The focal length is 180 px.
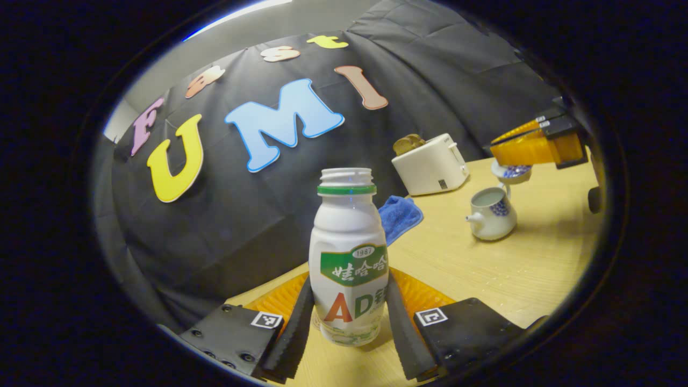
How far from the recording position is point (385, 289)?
106 millimetres

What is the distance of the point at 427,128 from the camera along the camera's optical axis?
0.727 m

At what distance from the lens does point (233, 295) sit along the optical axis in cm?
47.9

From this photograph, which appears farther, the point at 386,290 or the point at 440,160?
the point at 440,160

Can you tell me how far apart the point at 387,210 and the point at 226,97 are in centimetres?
78.1

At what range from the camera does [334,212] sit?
0.097 metres

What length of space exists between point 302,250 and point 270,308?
52.4 cm

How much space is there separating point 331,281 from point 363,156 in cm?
58.6

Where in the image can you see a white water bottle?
(348, 252)

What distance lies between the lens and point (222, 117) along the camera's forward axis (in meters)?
0.449

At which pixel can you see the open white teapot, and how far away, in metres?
(492, 214), 0.166 metres

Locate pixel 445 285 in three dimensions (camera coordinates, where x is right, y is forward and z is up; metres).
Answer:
(0.125, 0.167, -0.129)

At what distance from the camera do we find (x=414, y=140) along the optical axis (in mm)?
515

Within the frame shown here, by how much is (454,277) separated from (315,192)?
490 millimetres

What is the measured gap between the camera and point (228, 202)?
0.476m

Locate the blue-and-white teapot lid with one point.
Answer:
[514, 173]

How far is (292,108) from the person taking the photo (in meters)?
0.532

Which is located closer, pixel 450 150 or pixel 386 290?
pixel 386 290

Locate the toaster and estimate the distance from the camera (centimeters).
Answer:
(430, 164), 46.1 centimeters

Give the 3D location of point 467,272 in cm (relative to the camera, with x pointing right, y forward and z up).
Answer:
(15.6, 16.4, -11.1)

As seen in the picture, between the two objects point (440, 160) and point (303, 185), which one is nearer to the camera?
point (440, 160)
